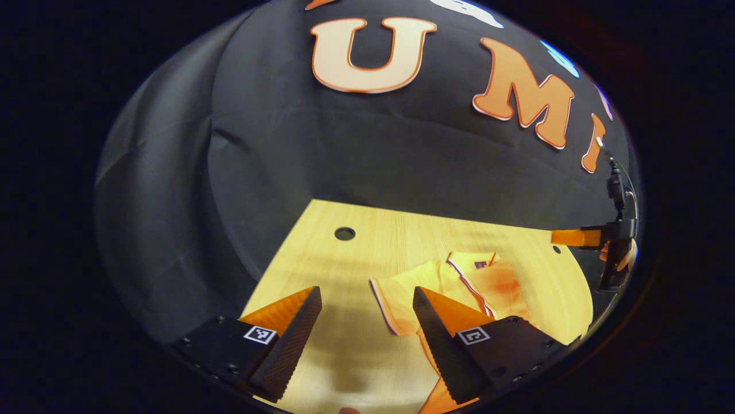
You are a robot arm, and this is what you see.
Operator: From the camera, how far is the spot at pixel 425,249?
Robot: 45.1 centimetres from the camera.
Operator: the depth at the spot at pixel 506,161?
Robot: 41.9 centimetres, roughly.
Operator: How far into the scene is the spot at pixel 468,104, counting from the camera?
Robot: Roughly 33.6 centimetres.
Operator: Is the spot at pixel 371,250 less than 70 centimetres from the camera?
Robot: yes
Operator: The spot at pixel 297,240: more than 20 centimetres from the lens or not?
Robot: yes
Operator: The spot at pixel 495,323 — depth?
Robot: 6.3 centimetres, roughly.
